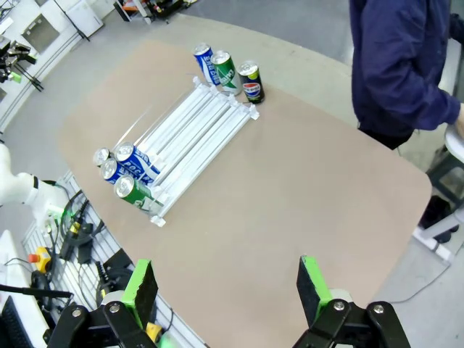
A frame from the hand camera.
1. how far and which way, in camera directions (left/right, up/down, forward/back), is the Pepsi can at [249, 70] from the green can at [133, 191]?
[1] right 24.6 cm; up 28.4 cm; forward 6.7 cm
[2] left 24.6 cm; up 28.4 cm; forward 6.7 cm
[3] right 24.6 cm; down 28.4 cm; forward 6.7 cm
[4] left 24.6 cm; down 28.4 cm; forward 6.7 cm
1
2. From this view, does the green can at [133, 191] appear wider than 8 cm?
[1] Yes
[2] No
2
